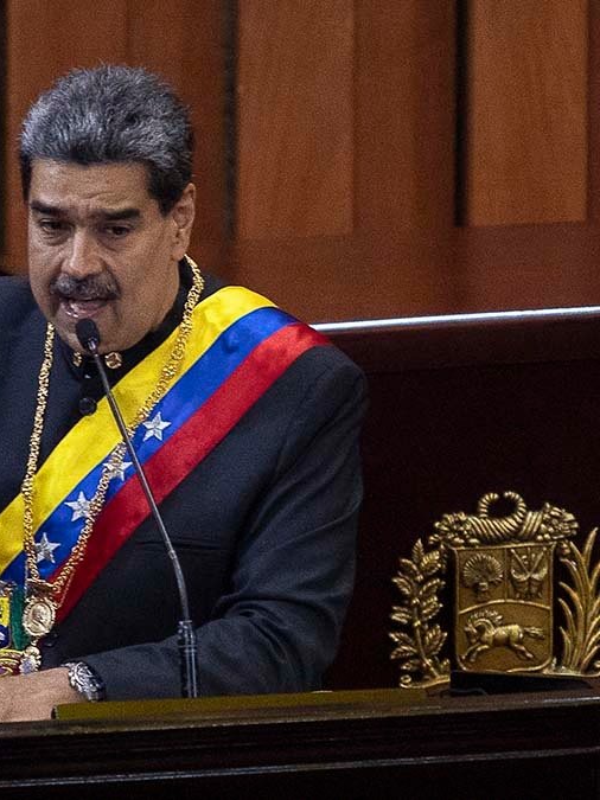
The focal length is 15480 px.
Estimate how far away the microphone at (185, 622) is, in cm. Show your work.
Edges: (88, 318), (197, 692)
True size parallel to the image plane: about 33.8 cm
Apparent size = sqrt((197 - 88)^2 + (692 - 318)^2) = 390 px
Depth = focal length * true size / apparent size = 15480 * 33.8 / 390 = 1341.6 cm
